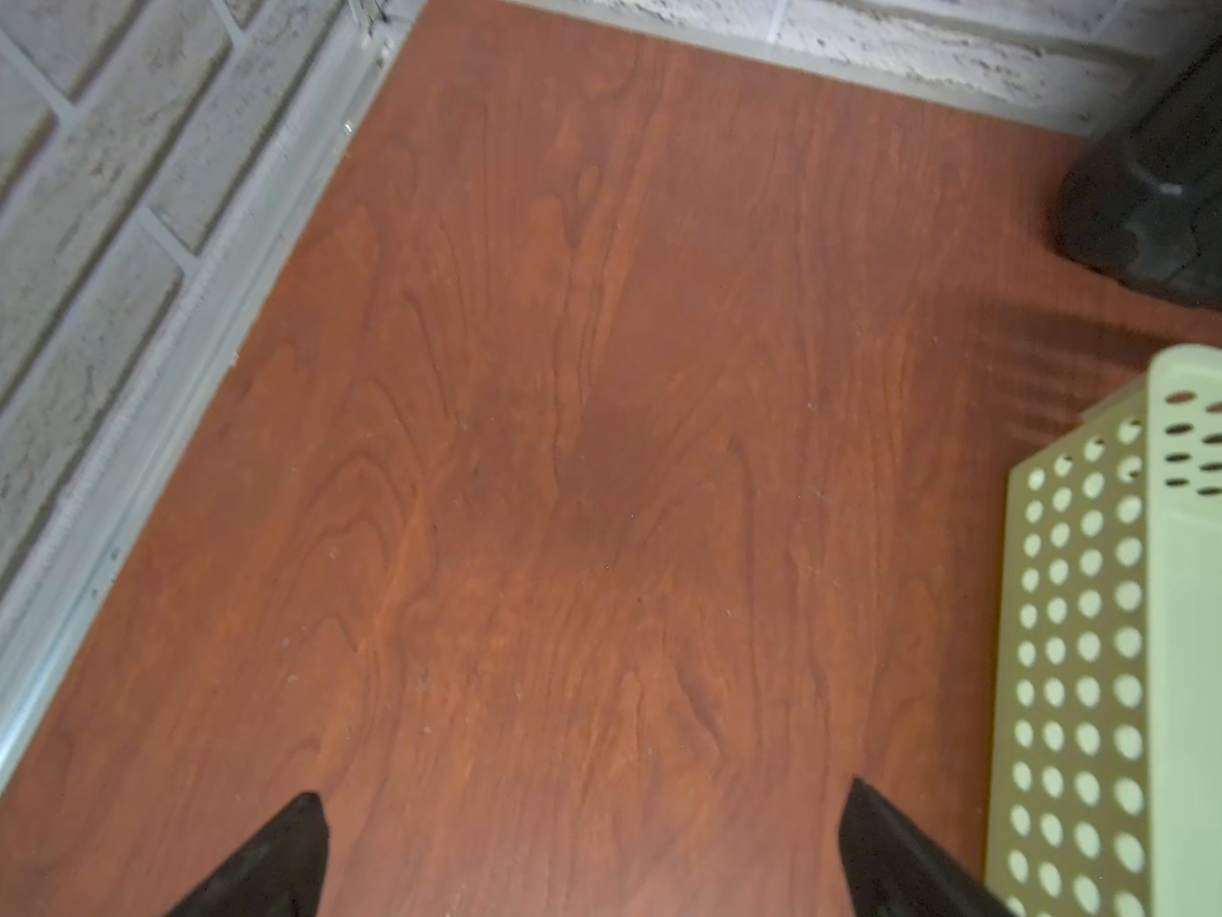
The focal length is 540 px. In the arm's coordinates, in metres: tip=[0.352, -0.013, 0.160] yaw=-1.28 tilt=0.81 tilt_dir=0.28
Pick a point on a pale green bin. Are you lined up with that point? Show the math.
Pale green bin: at (1184, 799)
Going straight down, the gripper lands at: (587, 737)
Error right in the picture ~ 0.250 m
Error up in the picture ~ -0.023 m
Picture right, in the arm's axes = (cos(yaw), sin(yaw)) = (cos(-1.28), sin(-1.28)) = (0.287, -0.958)
Picture up, in the arm's axes = (-sin(yaw), cos(yaw)) = (0.958, 0.287)
Move = error right * picture right + error up * picture up = 0.250 * (0.287, -0.958) + (-0.023) * (0.958, 0.287) = (0.050, -0.246) m
Target = tip + move = (0.352, -0.013) + (0.050, -0.246) = (0.402, -0.259) m
Length of the move = sqrt(0.050**2 + (-0.246)**2) = 0.251 m
Lined up (within 0.02 m)? 0.251 >= 0.02, so no
